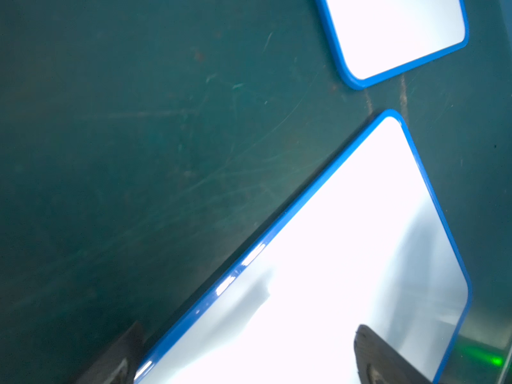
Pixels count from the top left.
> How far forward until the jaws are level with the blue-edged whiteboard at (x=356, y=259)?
5.8 centimeters
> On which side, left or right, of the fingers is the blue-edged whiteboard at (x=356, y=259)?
right
